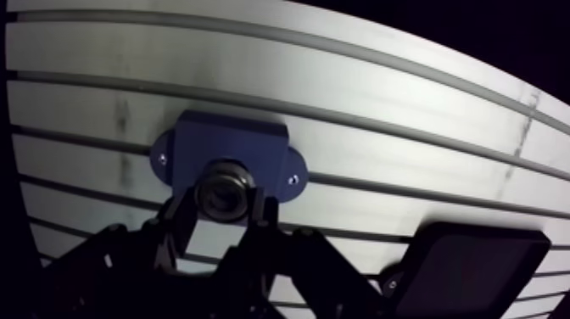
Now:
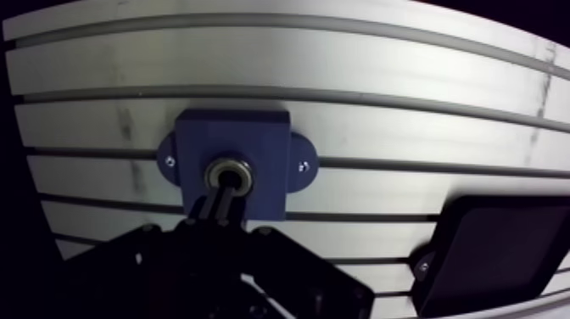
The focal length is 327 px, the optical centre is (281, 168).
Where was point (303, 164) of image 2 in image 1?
[293, 177]
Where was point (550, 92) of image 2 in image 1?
[529, 134]
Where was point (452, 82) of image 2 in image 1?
[441, 116]
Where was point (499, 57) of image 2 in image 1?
[487, 97]
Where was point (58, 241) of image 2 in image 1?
[33, 225]
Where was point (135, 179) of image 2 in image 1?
[123, 172]
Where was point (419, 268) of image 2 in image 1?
[388, 286]
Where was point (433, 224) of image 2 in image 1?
[406, 245]
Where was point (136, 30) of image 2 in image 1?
[148, 23]
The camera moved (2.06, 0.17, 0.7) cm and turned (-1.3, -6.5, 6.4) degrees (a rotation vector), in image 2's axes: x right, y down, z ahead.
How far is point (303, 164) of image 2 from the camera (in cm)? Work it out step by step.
In image 1: (293, 177)
Lens distortion: small
With the camera's turn undone = (293, 177) rotated by (1.3, 6.5, -6.4) degrees = (331, 166)
Disparity in x = 331 - 303 = 28 px
Pixels from centre = 331 - 281 = 50 px
Depth = (focal length * move right - pixels from centre * move ahead) / disparity = (327 * 2.06 - 50 * 0.7) / 28 = (673.62 - 35) / 28 = 638.62 / 28 = 22.8 cm
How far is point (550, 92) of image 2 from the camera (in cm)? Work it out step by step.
In image 1: (529, 134)
Lens distortion: too large to triangulate
Estimated depth ≈ 20.7 cm
